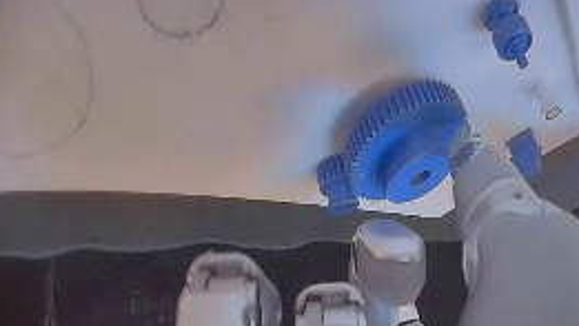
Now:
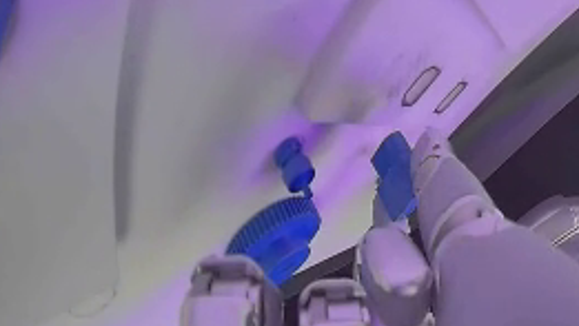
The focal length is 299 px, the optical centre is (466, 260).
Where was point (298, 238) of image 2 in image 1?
[447, 134]
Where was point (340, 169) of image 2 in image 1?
[506, 91]
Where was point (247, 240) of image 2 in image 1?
[402, 92]
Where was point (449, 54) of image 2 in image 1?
out of view
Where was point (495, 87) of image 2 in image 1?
out of view
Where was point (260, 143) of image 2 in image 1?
out of view
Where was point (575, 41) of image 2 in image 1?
out of view
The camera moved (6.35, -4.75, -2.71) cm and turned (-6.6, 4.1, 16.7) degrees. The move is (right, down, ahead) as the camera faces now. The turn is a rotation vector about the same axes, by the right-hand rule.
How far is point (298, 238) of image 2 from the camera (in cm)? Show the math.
In image 1: (447, 134)
Lens distortion: too large to triangulate
Estimated depth ≈ 15.8 cm
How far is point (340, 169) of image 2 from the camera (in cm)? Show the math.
In image 1: (506, 91)
Lens distortion: too large to triangulate
Estimated depth ≈ 16.9 cm
